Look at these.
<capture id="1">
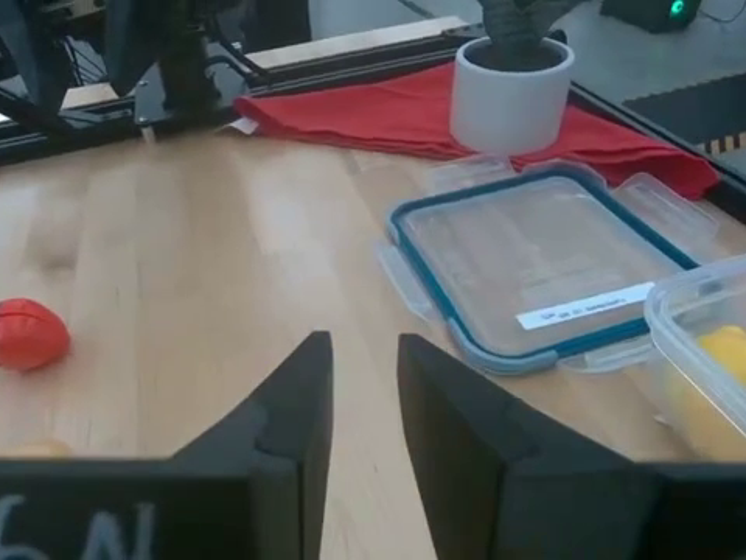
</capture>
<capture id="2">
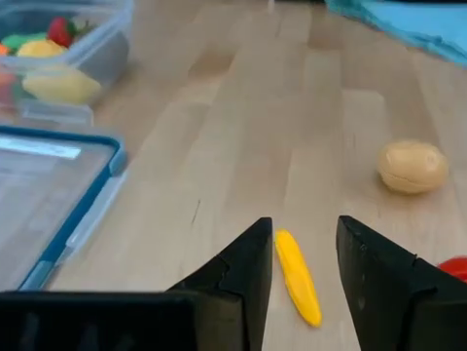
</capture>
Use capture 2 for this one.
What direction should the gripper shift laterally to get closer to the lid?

Left.

